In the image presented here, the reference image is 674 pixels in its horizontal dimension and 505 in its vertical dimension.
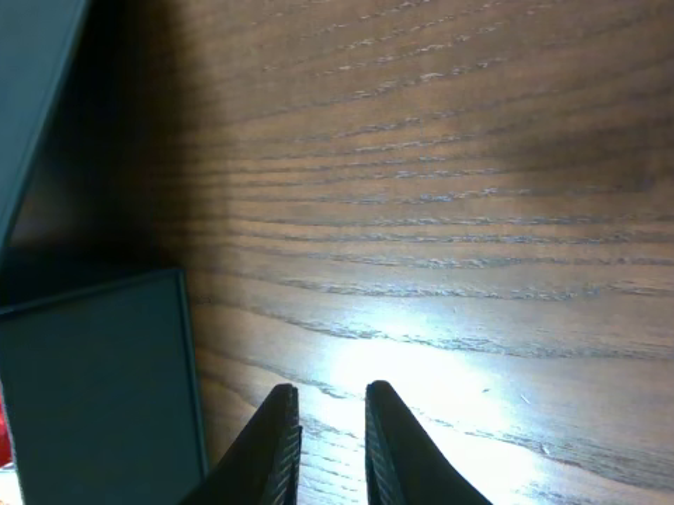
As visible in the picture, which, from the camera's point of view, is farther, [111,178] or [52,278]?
[111,178]

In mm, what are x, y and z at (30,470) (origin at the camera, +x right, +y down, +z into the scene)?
(-104, 74, 150)

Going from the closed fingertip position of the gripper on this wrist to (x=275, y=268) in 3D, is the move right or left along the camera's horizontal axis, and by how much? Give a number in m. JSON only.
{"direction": "left", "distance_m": 0.021}

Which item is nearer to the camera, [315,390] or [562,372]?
[562,372]

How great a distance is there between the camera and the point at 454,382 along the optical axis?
0.15 m

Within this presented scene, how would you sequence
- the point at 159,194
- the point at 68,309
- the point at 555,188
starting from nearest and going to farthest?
the point at 555,188 < the point at 68,309 < the point at 159,194

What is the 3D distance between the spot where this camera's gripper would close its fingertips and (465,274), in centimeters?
7.0

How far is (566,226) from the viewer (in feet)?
0.42

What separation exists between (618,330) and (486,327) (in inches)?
1.38

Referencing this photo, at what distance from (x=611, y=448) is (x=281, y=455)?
107 millimetres

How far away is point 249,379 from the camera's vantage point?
197mm

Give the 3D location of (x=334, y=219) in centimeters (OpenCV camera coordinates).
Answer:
(-0.1, -1.2, 16.2)

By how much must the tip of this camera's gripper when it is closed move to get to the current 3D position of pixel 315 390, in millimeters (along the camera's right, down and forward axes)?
(-6, 20, 86)

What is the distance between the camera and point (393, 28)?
14.0 centimetres

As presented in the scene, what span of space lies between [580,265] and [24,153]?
176 mm

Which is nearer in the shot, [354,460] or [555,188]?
[555,188]

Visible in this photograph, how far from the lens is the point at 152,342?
0.19 metres

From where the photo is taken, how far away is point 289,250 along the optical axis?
17.4 centimetres

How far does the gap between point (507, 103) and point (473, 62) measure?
1.5 cm

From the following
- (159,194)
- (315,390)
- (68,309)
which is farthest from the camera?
(159,194)

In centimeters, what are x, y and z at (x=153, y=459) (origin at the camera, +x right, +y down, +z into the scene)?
(-7.9, 8.9, 19.3)

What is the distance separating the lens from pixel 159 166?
20.0cm

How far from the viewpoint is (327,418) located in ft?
0.59

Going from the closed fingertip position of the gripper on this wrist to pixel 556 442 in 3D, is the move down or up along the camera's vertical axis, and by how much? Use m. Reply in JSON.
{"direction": "down", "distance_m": 0.023}

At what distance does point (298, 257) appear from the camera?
0.17m

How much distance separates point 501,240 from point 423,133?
40 mm
